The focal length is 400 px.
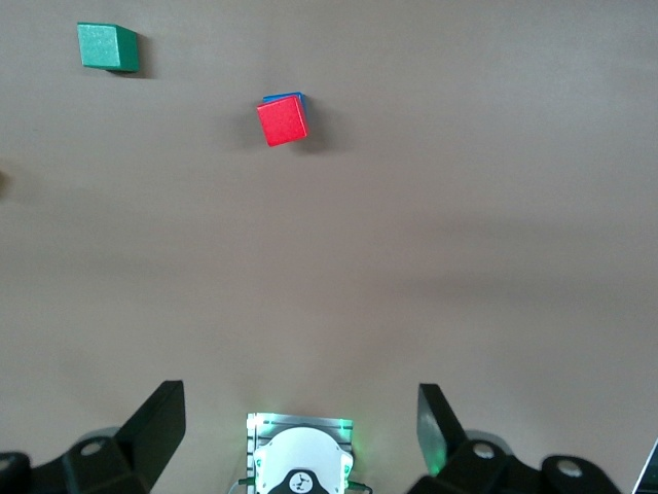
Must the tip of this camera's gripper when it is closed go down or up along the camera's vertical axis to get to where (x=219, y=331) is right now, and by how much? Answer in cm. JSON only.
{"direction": "down", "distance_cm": 8.2}

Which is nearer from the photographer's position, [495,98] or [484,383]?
[495,98]

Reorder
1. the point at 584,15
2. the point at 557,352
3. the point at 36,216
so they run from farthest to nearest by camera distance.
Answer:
the point at 557,352 → the point at 36,216 → the point at 584,15

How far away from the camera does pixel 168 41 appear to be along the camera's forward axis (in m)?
0.532

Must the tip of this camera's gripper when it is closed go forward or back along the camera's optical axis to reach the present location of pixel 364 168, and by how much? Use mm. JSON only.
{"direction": "forward", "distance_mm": 421}

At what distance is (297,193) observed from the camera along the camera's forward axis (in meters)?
0.598

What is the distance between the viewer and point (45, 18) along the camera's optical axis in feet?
1.717

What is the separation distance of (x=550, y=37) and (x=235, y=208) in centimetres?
49.7

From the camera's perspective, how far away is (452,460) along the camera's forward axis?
0.105 m

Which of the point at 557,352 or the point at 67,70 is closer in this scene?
the point at 67,70

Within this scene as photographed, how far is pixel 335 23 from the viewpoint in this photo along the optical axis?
0.523 meters

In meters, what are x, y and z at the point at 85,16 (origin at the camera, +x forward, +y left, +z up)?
(0.523, 0.326, 0.307)

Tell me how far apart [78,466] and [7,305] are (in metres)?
0.743

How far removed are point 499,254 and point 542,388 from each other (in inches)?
10.99

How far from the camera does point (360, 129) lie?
22.30 inches

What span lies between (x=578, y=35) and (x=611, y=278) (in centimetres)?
37.2

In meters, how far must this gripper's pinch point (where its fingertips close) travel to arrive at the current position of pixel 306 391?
0.586

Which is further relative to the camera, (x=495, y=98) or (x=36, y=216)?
(x=36, y=216)

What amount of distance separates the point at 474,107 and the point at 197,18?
15.51 inches

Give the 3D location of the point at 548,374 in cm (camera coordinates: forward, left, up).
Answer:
(69.8, -38.3, -22.2)

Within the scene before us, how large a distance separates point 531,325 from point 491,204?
0.748 feet

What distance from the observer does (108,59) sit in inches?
19.33

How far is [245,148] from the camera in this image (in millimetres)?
577

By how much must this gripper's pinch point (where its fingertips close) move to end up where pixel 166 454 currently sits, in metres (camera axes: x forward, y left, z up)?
(-0.032, 0.045, -0.009)

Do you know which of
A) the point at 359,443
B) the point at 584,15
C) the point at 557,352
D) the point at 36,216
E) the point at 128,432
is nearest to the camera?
the point at 128,432

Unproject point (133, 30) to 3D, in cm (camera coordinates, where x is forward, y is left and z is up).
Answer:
(52.7, 26.6, 29.2)

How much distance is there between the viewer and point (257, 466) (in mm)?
712
